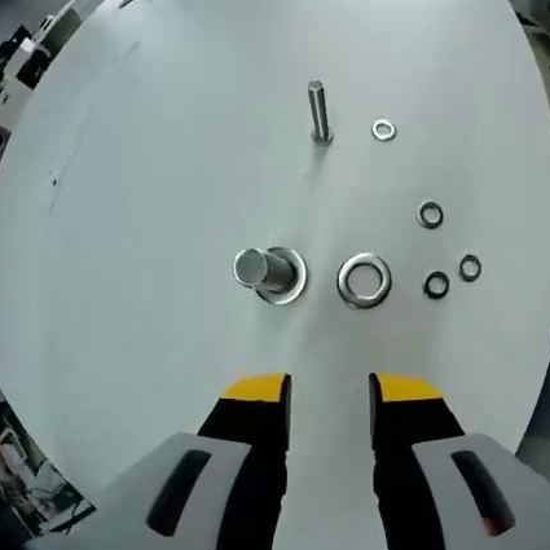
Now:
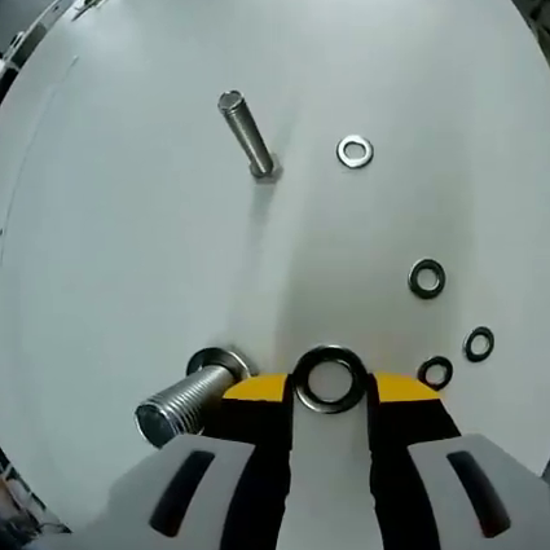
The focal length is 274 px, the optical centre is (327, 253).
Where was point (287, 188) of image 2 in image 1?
[336, 151]
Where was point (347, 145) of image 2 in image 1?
[378, 125]
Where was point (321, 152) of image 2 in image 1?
[359, 128]
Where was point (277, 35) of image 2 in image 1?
[327, 43]
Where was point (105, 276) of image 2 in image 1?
[180, 207]
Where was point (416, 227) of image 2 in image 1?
[423, 182]
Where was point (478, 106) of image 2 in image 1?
[475, 106]
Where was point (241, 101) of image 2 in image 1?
[321, 87]
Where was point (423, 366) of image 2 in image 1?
[428, 281]
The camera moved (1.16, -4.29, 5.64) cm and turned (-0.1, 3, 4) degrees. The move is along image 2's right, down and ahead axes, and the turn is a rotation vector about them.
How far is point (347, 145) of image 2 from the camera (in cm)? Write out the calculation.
Match in image 1: (378, 125)
Lens distortion: too large to triangulate
Depth ≈ 13.9 cm
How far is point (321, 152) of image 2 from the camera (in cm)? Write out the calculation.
Match in image 1: (359, 128)
Lens distortion: too large to triangulate
Depth ≈ 13.9 cm
